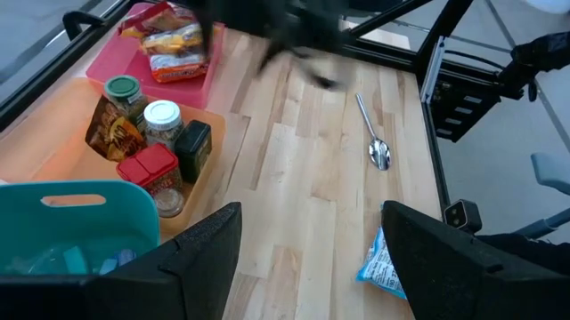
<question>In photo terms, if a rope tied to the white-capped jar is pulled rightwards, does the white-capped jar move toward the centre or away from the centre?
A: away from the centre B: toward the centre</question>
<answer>B</answer>
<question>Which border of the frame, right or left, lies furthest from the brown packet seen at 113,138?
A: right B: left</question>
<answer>A</answer>
